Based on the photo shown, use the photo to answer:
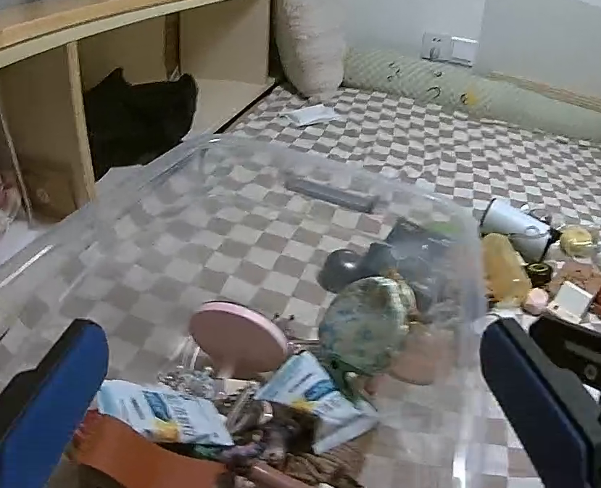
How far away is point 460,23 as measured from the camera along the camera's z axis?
1185mm

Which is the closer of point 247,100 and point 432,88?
point 247,100

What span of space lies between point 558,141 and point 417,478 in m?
1.092

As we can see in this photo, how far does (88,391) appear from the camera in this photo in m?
0.098

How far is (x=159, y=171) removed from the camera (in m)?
0.338

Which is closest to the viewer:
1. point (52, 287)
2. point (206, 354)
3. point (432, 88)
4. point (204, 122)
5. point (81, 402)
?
point (81, 402)

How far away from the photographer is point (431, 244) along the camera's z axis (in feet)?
1.243

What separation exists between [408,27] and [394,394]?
1.166 metres

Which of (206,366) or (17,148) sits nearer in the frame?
(206,366)

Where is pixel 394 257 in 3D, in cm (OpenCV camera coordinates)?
(9.0, 1.4, 42.0)

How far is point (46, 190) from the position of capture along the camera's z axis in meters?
0.529

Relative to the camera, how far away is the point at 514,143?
3.497 ft

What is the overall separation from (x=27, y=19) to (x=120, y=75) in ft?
1.244

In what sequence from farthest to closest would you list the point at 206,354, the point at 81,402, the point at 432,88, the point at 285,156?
the point at 432,88 → the point at 206,354 → the point at 285,156 → the point at 81,402

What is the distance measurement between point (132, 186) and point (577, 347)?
0.296 meters

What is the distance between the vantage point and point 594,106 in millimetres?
1173

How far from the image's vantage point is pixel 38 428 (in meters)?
0.074

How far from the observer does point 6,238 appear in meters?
0.489

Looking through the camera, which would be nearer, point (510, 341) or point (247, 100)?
point (510, 341)

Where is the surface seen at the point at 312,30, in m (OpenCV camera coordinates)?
(0.033, -0.530, 1.018)

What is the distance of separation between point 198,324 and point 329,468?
18.3 cm

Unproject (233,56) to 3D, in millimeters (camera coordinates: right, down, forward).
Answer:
(-174, -487, 1077)

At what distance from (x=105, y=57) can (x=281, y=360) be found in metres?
0.764
